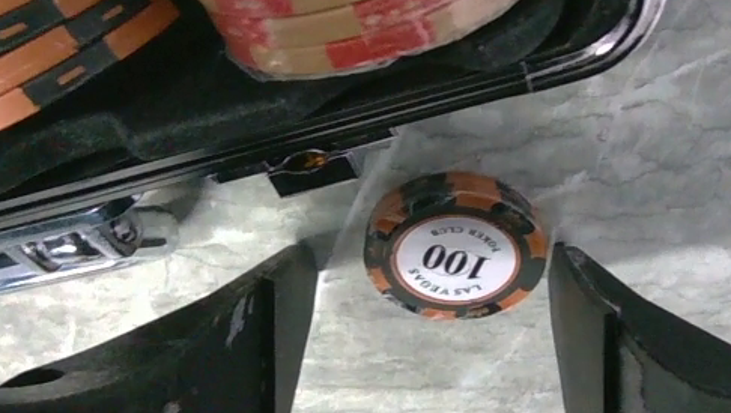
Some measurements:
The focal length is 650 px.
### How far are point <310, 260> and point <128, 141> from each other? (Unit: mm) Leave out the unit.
71

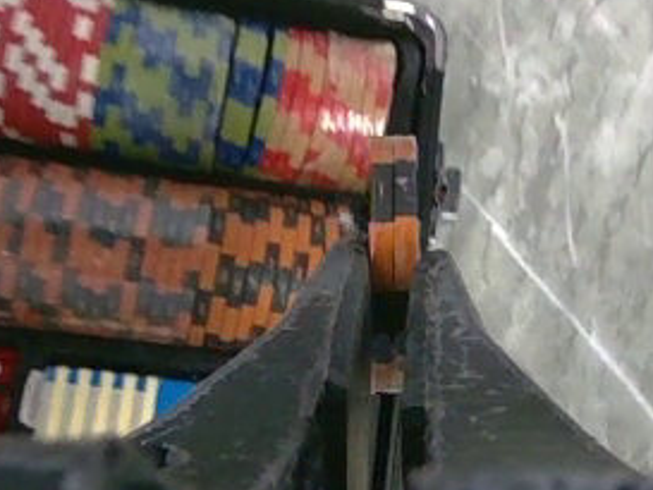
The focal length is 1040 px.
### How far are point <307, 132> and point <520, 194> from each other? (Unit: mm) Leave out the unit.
83

